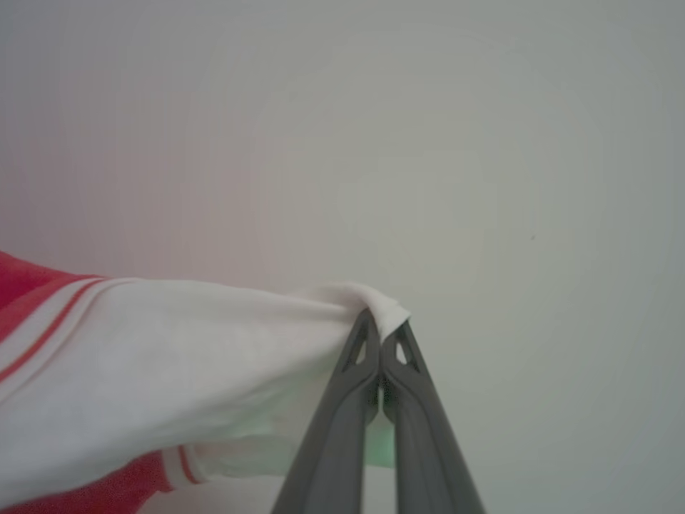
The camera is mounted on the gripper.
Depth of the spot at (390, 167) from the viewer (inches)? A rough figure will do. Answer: 11 inches
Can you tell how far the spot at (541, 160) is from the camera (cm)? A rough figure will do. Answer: 26 centimetres
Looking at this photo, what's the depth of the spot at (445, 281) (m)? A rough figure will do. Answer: 0.26 metres
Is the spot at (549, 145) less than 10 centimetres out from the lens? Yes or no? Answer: no
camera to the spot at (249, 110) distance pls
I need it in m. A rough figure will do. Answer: 0.28 metres
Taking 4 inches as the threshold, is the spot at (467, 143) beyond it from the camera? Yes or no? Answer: yes
